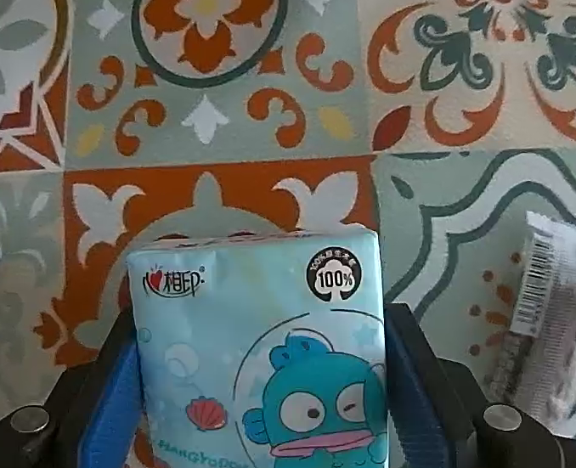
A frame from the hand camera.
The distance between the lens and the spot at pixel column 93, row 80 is 151 millimetres.
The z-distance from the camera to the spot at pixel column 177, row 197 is 148 millimetres.
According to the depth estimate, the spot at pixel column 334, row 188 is 144 millimetres from the camera.
